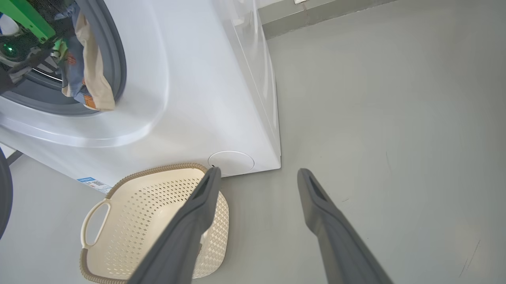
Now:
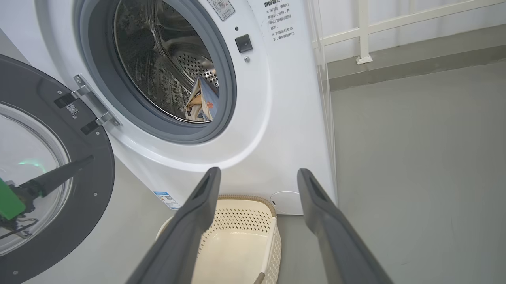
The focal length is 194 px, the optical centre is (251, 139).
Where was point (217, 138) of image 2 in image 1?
[118, 102]
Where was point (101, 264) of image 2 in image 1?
[41, 268]
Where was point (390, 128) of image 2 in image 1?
[329, 71]
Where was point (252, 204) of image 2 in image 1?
[189, 172]
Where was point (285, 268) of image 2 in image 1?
[231, 229]
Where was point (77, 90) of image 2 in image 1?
out of view
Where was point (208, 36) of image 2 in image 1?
out of view
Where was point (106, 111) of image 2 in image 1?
out of view
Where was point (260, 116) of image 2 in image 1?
[159, 64]
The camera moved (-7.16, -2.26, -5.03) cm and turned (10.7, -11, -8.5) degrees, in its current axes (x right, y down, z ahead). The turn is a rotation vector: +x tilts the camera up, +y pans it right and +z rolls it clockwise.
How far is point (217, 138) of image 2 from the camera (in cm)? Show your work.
Match in image 1: (118, 102)
Lens distortion: small
Without the rotation = (118, 102) rotated by (-10.7, 11, 8.5) degrees = (173, 126)
Shift in x = 173 − 217 = -44 px
Pixels from centre = 173 − 251 = -78 px
Depth = (focal length × move right − pixels from centre × move ahead) ÷ shift = (194 × (-7.16) − (-78) × (-5.03)) ÷ (-44) = (-1389.04 − 392.34) ÷ (-44) = -1781.38 ÷ (-44) = 40.5 cm
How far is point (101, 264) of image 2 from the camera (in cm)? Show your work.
Match in image 1: (41, 268)
Lens distortion: too large to triangulate
Estimated depth ≈ 60.5 cm
